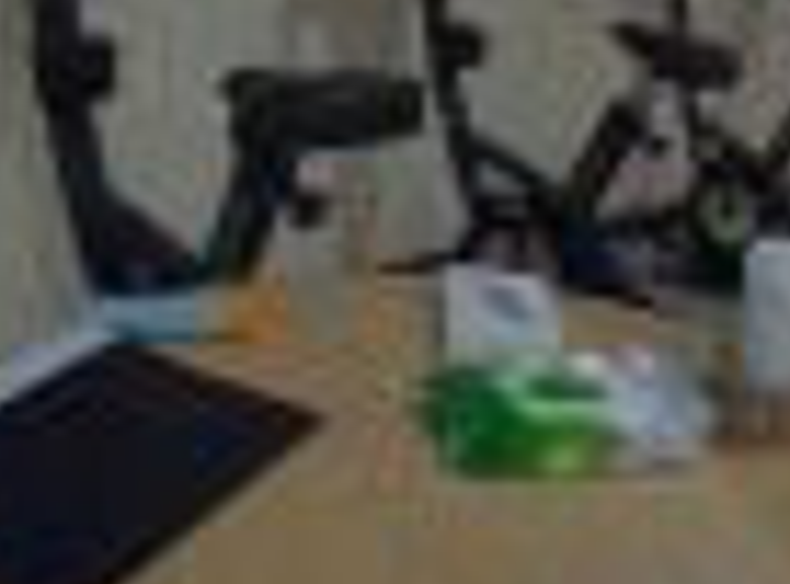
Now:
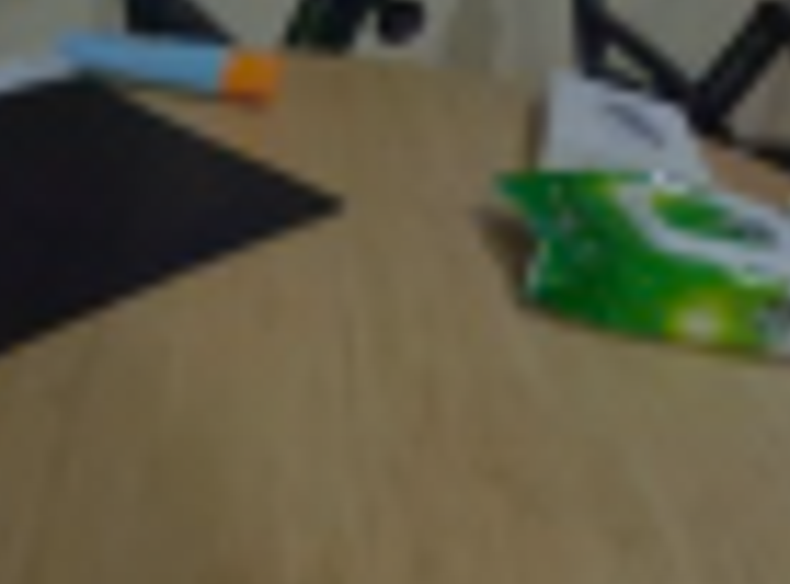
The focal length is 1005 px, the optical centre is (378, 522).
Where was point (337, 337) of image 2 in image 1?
[348, 512]
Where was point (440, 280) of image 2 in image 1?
[398, 461]
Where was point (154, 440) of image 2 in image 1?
out of view
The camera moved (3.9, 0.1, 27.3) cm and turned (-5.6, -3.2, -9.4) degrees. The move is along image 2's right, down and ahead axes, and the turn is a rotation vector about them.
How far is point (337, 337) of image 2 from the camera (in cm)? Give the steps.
Same point in image 1: (348, 512)
Lens distortion: small
Corrected for the turn = (348, 512) rotated by (5.6, 3.2, 9.4) degrees = (414, 414)
Parallax in x = 414 − 337 = 77 px
Pixels from centre = 414 − 378 = 36 px
Depth = (focal length × move right − pixels from centre × move ahead) ÷ parallax = (1005 × 3.9 − 36 × 27.3) ÷ 77 = (3919.5 − 982.8) ÷ 77 = 2936.7 ÷ 77 = 38.1 cm
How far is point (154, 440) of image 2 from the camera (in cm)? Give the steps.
Same point in image 1: out of view, so can't triangulate
Estimated depth ≈ 31.3 cm
